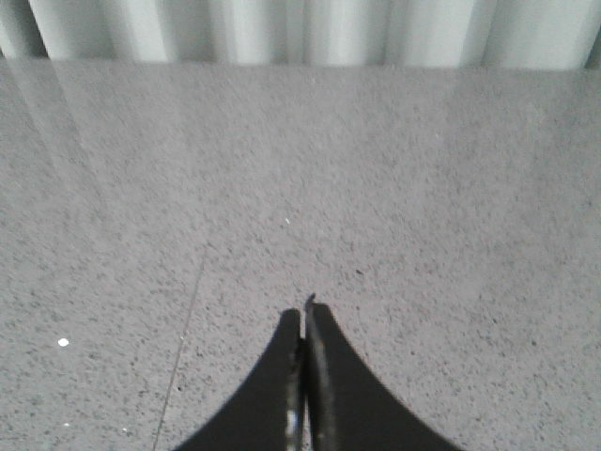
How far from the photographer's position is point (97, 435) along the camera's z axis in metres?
0.266

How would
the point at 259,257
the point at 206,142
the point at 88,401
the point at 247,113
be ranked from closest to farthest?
the point at 88,401, the point at 259,257, the point at 206,142, the point at 247,113

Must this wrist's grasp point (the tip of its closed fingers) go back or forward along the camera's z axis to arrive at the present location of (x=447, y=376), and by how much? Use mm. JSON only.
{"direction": "forward", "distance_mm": 178}

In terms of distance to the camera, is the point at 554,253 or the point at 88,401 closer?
the point at 88,401

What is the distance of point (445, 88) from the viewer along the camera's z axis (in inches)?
22.75

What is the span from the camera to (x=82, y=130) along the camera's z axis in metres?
0.503

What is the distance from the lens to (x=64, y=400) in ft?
0.922

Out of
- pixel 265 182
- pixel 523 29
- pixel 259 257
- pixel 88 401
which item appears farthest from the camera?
pixel 523 29

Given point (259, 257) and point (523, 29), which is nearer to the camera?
point (259, 257)

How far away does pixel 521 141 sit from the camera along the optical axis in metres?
0.493

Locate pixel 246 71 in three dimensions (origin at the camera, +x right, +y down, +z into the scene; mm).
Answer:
(-67, -187, 608)

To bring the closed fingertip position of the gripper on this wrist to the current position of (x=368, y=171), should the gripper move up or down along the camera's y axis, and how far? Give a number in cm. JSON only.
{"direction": "up", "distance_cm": 7.4}

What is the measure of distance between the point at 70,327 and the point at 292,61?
0.455m

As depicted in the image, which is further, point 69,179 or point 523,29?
point 523,29

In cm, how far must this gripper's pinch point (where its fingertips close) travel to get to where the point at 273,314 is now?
21.5

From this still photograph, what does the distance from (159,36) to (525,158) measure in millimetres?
463

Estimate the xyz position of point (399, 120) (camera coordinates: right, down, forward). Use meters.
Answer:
(0.115, -0.106, 0.523)

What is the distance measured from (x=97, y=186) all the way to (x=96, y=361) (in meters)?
0.187

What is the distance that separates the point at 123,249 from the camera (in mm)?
372

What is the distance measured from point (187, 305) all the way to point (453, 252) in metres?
0.211

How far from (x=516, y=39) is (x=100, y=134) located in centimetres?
53.0

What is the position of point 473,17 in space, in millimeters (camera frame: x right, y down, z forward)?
(219, -245, 581)

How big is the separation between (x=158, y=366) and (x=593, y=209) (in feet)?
1.263

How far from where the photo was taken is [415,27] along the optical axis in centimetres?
60.5

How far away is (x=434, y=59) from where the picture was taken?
62.6 centimetres

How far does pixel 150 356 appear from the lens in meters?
0.303

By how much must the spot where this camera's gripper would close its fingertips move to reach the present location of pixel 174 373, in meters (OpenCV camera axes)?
(-0.081, 0.069, 0.179)
